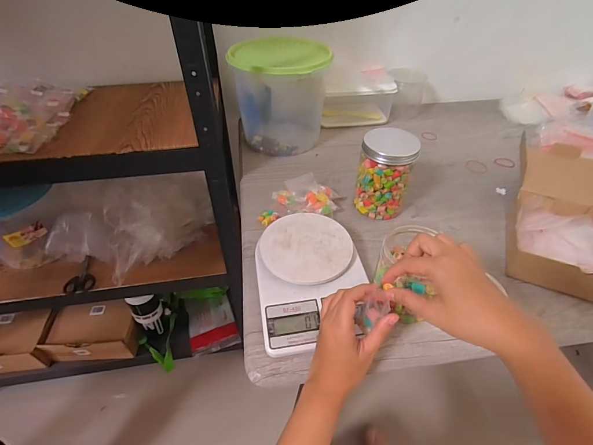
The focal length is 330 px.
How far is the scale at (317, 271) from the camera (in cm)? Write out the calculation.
Edges: (307, 212), (307, 351)
True size ≈ 19.5 cm
Size in pixels = 351 − 212 = 139 px
Distance = focal length × true size ÷ size in pixels = 330 × 19.5 ÷ 139 = 46.3 cm
